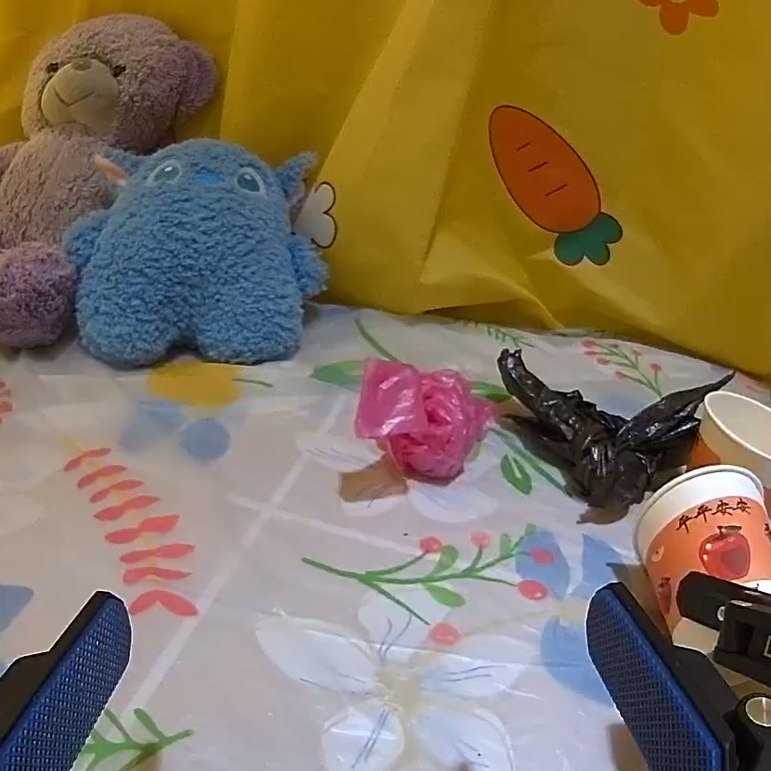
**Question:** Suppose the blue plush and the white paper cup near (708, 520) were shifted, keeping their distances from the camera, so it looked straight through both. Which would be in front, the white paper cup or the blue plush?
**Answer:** The white paper cup

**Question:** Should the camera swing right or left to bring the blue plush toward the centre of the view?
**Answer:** Left

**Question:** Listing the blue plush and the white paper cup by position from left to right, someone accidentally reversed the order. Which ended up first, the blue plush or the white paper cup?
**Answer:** The white paper cup

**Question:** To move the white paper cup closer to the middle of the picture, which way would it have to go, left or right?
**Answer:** Left

